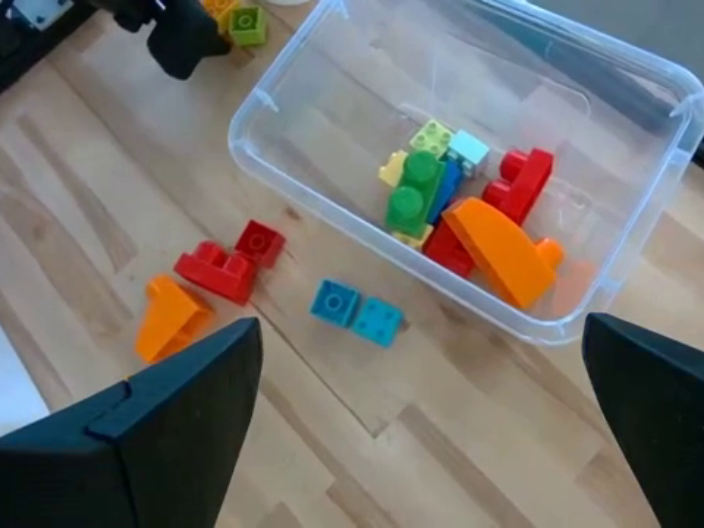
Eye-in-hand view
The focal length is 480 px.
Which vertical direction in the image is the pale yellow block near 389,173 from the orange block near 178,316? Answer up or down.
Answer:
Up
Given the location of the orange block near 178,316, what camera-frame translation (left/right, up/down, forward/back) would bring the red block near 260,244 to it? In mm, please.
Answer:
Left 65 millimeters, then down 62 millimeters, then back 21 millimeters
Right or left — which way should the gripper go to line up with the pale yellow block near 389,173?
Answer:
Left
